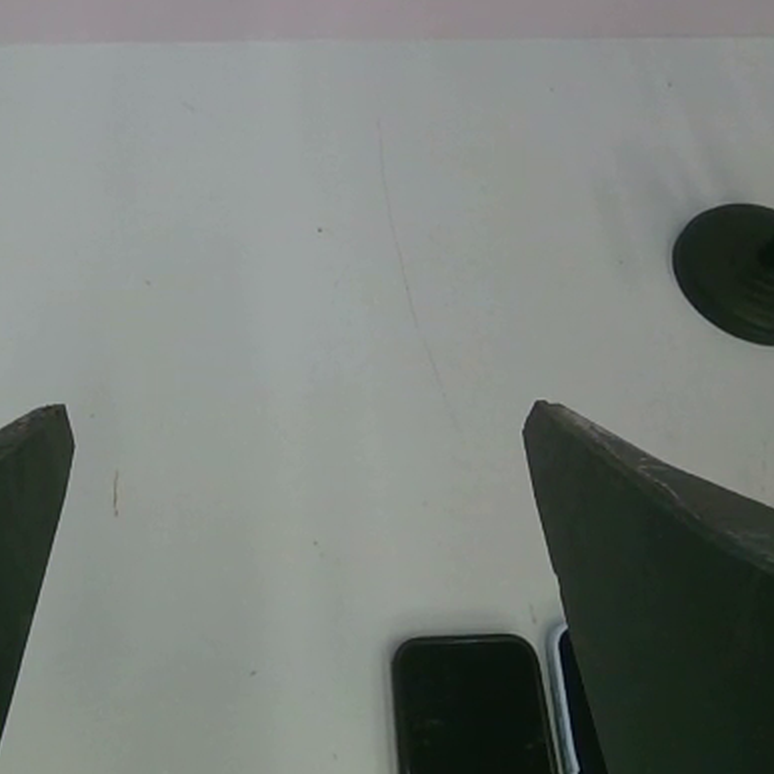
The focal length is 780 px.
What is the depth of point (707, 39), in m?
0.678
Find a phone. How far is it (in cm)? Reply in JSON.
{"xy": [473, 727], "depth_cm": 38.4}
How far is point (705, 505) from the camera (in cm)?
9.2
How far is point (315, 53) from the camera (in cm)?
64.9
